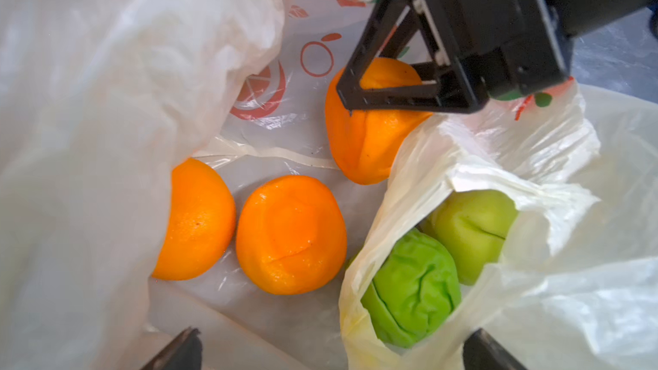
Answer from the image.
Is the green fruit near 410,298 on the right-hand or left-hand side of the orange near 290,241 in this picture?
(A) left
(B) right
B
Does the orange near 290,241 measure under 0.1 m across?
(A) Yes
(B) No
A
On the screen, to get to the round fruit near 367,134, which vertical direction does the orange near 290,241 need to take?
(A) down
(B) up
B
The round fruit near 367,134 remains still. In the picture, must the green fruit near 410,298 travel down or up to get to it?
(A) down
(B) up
B
